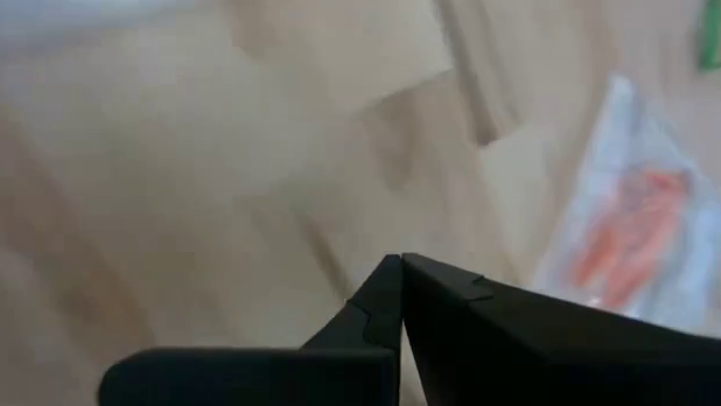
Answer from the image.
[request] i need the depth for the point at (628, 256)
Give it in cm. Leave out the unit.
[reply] 18.1
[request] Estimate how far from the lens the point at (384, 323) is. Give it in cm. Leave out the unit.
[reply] 6.7
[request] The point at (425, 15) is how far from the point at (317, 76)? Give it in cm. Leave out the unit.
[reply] 4.4
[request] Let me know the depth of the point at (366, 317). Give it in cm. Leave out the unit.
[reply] 6.9
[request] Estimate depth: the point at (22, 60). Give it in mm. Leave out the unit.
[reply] 84
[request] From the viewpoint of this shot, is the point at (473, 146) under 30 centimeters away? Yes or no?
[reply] Yes
